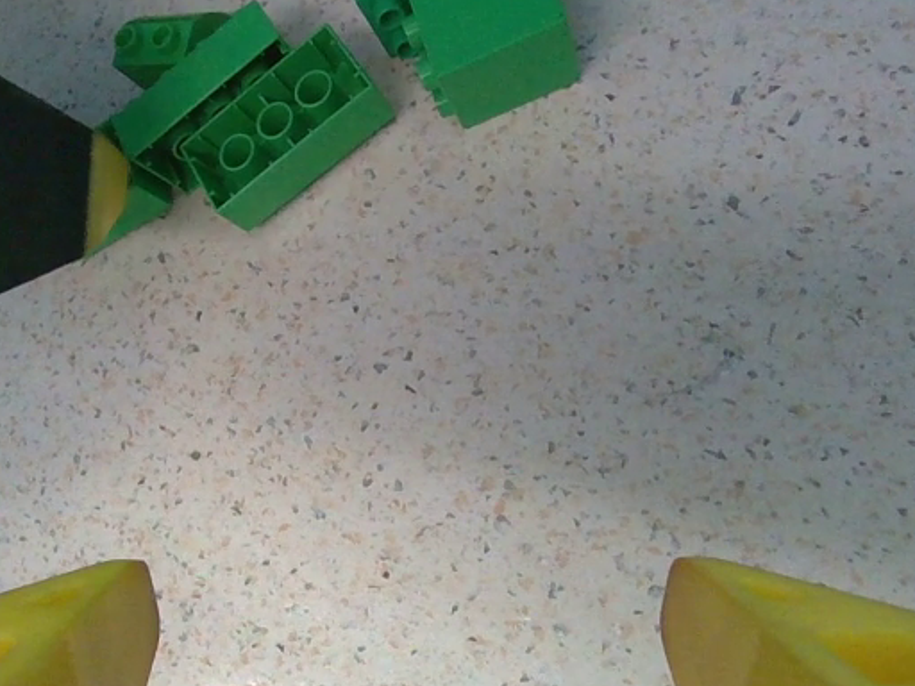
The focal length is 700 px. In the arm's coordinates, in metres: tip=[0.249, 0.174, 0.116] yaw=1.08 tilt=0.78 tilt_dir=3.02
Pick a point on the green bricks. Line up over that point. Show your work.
Green bricks: at (272, 118)
Going straight down, the gripper lands at: (540, 558)
Gap right in the image ≈ -0.074 m
Gap up in the image ≈ 0.137 m
Image right, in the arm's axes = (cos(yaw), sin(yaw)) = (cos(1.08), sin(1.08)) = (0.471, 0.882)
Image up, in the arm's axes = (-sin(yaw), cos(yaw)) = (-0.882, 0.471)
Move = gap right · image right + gap up · image up = -0.074 · (0.471, 0.882) + 0.137 · (-0.882, 0.471) = (-0.156, -0.001) m
Target = tip + move = (0.249, 0.174) + (-0.156, -0.001) = (0.093, 0.173) m
Distance to move = √((-0.156)² + (-0.001)²) = 0.156 m
Already lined up (within 0.02 m)? 0.156 ≥ 0.02, so no
